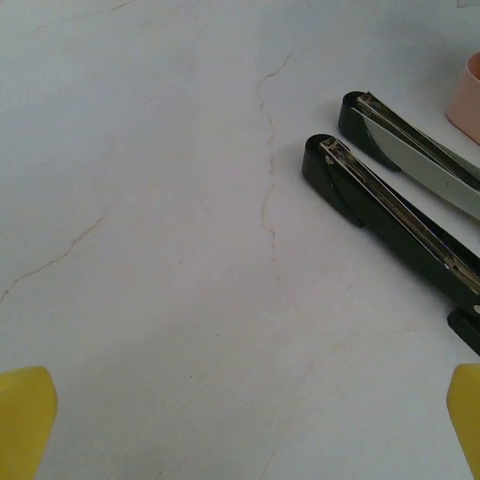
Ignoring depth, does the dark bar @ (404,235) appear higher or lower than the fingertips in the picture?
higher
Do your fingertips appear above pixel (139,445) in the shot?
yes
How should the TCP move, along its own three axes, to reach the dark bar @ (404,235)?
right: 9.1 centimetres / down: 2.5 centimetres / forward: 13.8 centimetres
